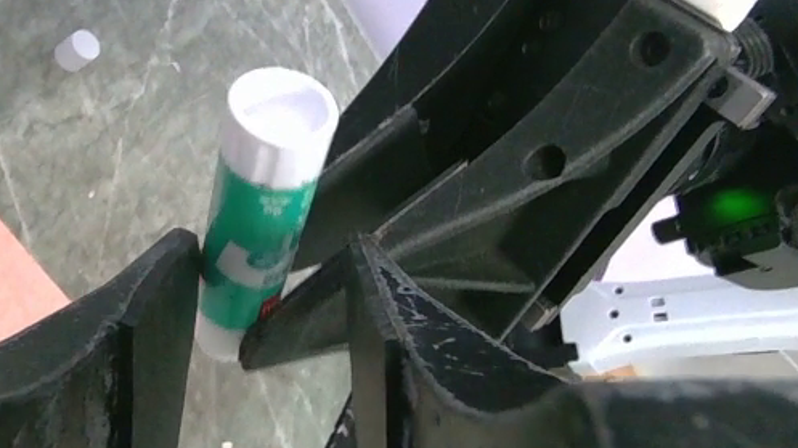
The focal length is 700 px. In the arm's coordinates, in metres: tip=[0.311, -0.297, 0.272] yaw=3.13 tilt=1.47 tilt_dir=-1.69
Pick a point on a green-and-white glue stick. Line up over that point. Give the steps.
Green-and-white glue stick: at (280, 121)
Going straight down, the gripper lands at: (271, 242)
Gap right in the picture ≈ -0.027 m
Gap up in the picture ≈ 0.004 m
Picture right, in the arm's axes = (cos(yaw), sin(yaw)) = (cos(3.13), sin(3.13)) = (-1.000, 0.012)
Picture up, in the arm's axes = (-sin(yaw), cos(yaw)) = (-0.012, -1.000)
Move = gap right × picture right + gap up × picture up = -0.027 × (-1.000, 0.012) + 0.004 × (-0.012, -1.000) = (0.027, -0.004) m
Target = tip + move = (0.311, -0.297) + (0.027, -0.004) = (0.338, -0.301) m
Length of the move = √(0.027² + (-0.004)²) = 0.027 m
Already lined up (within 0.02 m)? 0.027 ≥ 0.02, so no
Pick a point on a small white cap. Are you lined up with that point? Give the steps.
Small white cap: at (77, 52)
Going straight down, the gripper lands at: (271, 242)
Gap right in the picture ≈ 0.048 m (measured parallel to the ground, though from here the point appears left of the landing spot)
Gap up in the picture ≈ 0.210 m
Picture right, in the arm's axes = (cos(yaw), sin(yaw)) = (cos(3.13), sin(3.13)) = (-1.000, 0.012)
Picture up, in the arm's axes = (-sin(yaw), cos(yaw)) = (-0.012, -1.000)
Move = gap right × picture right + gap up × picture up = 0.048 × (-1.000, 0.012) + 0.210 × (-0.012, -1.000) = (-0.051, -0.209) m
Target = tip + move = (0.311, -0.297) + (-0.051, -0.209) = (0.260, -0.506) m
Length of the move = √((-0.051)² + (-0.209)²) = 0.215 m
Lined up (within 0.02 m)? 0.215 ≥ 0.02, so no
